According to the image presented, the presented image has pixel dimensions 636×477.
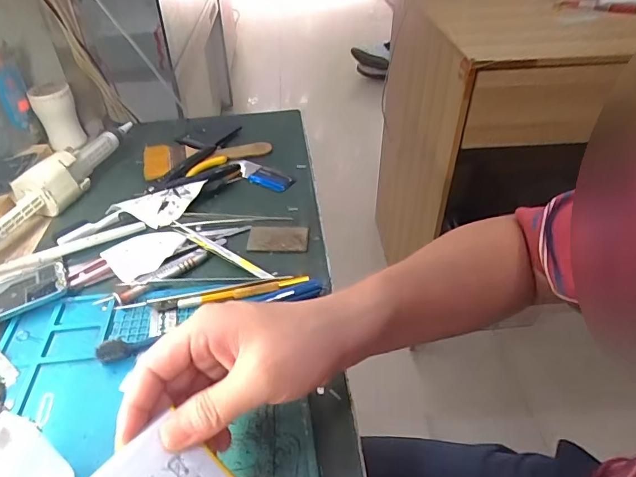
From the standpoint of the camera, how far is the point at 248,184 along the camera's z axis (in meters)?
0.525

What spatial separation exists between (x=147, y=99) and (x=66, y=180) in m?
0.846

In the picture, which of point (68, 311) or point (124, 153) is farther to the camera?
point (124, 153)

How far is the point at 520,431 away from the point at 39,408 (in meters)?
1.141

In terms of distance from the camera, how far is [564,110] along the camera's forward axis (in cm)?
81.7

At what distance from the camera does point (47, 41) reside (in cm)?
55.7

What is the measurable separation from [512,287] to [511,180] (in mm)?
1321

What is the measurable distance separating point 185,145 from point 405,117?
717 mm

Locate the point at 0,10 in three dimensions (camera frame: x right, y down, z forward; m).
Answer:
(-0.412, -0.296, 0.541)

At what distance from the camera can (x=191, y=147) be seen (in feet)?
1.922

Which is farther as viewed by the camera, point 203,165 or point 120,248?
point 203,165

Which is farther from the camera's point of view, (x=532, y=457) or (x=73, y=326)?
(x=532, y=457)

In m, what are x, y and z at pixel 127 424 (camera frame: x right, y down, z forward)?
(-0.099, 0.097, 0.222)

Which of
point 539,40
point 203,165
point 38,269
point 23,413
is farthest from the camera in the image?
point 539,40

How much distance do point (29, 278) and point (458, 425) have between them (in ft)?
3.472

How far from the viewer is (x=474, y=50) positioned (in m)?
0.841

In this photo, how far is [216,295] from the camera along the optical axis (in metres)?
0.380

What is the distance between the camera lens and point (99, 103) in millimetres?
624

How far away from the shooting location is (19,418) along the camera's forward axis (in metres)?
0.295

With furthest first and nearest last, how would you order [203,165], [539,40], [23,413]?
[539,40] > [203,165] > [23,413]

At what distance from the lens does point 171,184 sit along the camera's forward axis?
1.628ft

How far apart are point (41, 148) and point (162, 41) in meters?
0.744

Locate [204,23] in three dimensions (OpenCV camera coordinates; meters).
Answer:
(-0.520, -0.982, 1.983)
